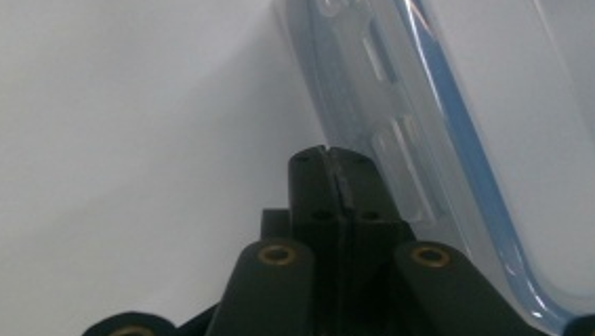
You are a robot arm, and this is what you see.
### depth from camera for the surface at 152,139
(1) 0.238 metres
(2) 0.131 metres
(2) 0.131 metres

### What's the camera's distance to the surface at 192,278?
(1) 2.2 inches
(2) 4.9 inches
(2) 4.9 inches

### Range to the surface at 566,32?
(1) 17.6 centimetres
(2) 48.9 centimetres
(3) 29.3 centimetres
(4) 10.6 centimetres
(1) 17.6 centimetres

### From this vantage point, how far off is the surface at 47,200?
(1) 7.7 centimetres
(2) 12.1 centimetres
(2) 12.1 centimetres

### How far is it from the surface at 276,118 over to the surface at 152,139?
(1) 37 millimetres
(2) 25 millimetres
(1) 37 millimetres

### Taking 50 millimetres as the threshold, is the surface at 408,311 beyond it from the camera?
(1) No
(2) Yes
(2) Yes

